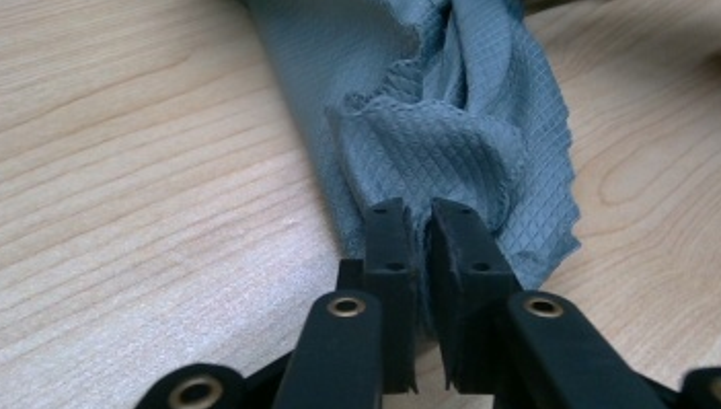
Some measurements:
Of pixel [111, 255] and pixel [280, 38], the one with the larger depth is pixel [280, 38].
